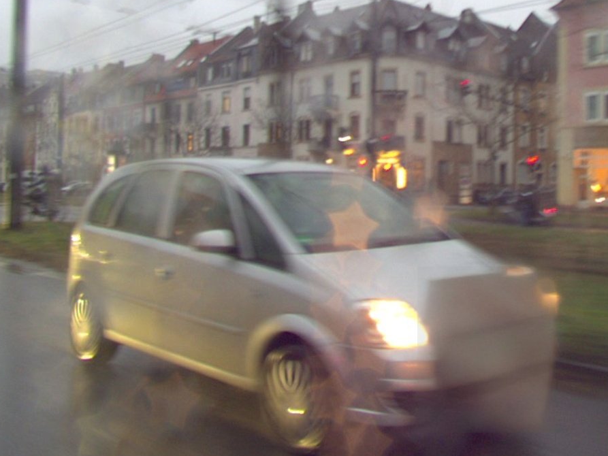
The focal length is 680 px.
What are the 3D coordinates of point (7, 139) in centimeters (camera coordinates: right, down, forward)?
(-676, -204, 1665)

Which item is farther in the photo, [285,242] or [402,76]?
[402,76]

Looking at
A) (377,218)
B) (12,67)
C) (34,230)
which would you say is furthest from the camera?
(34,230)

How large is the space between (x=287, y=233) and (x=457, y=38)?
179 feet

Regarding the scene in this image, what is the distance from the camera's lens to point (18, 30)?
653 inches

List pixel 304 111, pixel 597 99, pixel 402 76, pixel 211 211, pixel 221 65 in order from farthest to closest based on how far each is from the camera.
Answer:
pixel 221 65, pixel 304 111, pixel 402 76, pixel 597 99, pixel 211 211

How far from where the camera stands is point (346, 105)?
183 ft

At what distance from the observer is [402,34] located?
5386 cm

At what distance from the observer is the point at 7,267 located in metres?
12.7

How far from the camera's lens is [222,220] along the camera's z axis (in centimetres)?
443

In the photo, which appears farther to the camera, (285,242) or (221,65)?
(221,65)

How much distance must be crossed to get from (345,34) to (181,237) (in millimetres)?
56240

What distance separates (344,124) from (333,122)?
42.7 inches

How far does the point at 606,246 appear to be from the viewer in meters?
15.3

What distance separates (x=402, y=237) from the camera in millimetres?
5044

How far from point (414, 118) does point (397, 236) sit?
5001 centimetres

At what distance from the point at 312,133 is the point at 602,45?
27334mm

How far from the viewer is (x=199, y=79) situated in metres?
73.4

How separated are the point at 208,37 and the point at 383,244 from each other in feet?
54.1

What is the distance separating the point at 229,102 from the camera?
228ft

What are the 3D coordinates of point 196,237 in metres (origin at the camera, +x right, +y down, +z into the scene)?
(-0.67, 0.05, 4.50)

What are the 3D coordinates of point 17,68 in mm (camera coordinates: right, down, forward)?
(-6620, -3673, 16696)

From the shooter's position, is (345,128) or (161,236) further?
(345,128)
